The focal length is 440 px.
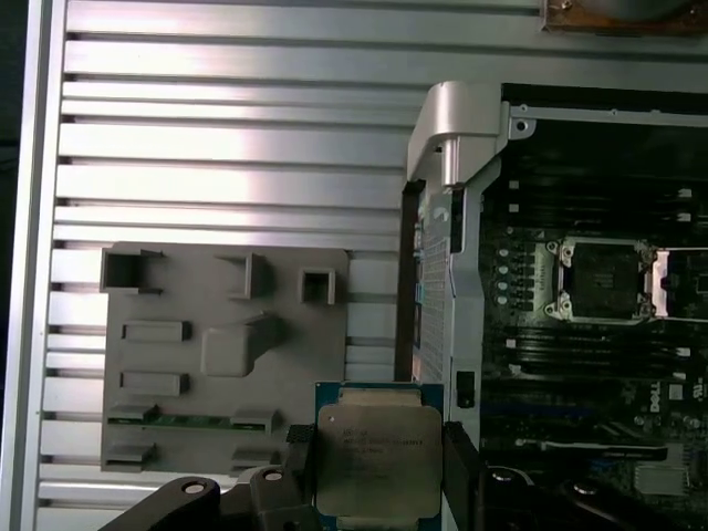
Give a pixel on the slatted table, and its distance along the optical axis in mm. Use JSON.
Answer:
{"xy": [222, 133], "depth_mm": 413}

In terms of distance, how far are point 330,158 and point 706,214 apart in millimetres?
340

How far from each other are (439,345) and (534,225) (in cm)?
17.8

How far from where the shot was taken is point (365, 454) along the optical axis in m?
0.149

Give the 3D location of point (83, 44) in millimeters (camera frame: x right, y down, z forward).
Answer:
(-258, -216, 417)

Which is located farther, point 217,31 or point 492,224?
point 217,31

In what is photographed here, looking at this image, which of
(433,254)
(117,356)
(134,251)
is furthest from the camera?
(117,356)

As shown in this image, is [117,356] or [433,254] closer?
[433,254]

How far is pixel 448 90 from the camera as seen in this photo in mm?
240

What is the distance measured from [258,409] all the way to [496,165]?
0.289 metres

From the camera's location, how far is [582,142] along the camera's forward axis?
0.282 metres

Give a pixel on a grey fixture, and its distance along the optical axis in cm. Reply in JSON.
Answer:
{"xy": [222, 366], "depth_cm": 25.9}

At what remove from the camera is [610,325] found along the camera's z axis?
1.255ft

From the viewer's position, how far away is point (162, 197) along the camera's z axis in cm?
41.1

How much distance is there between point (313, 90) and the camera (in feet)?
1.358

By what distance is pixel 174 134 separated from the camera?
0.413 m

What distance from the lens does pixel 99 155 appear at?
1.356ft

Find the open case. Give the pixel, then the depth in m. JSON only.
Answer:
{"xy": [459, 123], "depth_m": 0.239}

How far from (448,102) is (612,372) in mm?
289

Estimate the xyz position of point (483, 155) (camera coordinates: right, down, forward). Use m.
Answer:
(0.072, -0.063, 0.240)

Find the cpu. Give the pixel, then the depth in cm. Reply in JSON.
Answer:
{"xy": [376, 456], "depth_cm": 14.9}
